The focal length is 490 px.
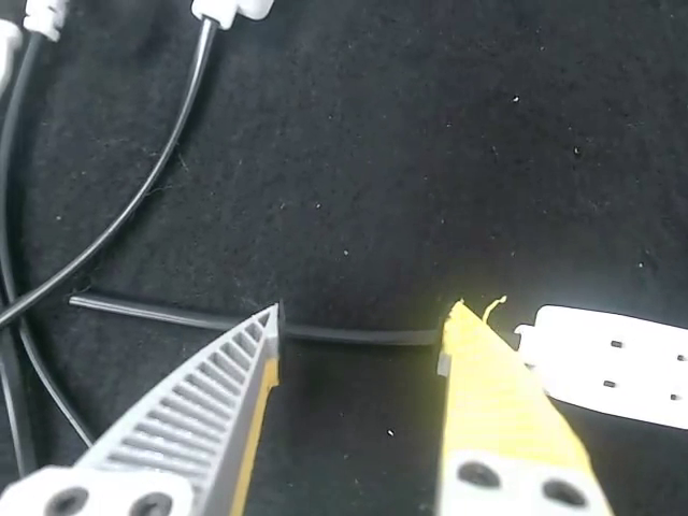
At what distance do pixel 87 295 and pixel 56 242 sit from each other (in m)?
0.017

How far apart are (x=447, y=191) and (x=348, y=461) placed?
0.091 meters

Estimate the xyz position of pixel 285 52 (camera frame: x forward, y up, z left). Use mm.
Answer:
(156, 63, 14)

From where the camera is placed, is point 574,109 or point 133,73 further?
point 574,109

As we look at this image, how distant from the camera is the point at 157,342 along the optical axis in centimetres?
14.1

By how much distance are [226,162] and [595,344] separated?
12.3cm

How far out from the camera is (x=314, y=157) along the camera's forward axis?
0.506ft

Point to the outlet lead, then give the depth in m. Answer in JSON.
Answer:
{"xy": [345, 335], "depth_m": 0.151}

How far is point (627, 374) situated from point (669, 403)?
0.016m

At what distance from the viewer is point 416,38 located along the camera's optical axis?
0.165m

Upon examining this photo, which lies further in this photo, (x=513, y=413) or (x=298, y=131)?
(x=298, y=131)

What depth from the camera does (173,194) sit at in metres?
0.145

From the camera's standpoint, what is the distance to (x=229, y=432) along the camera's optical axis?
0.283 ft

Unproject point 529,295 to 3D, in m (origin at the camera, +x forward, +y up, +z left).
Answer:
(0.163, -0.015, -0.066)

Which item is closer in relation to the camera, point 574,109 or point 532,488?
point 532,488

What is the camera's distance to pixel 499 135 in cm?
16.7

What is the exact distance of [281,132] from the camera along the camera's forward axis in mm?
153

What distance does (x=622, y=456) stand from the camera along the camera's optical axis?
0.164 meters
